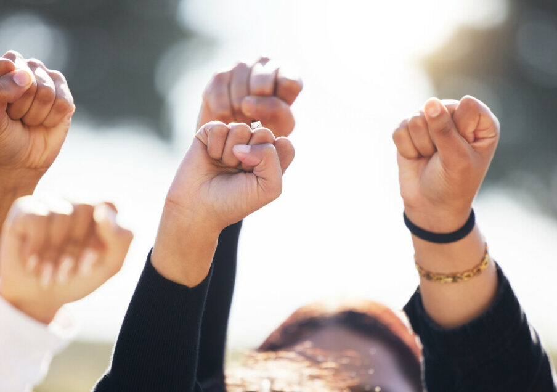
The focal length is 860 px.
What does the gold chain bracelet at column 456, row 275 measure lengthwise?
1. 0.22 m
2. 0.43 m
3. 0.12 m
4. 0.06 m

4

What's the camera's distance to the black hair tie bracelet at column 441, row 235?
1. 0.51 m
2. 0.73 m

2

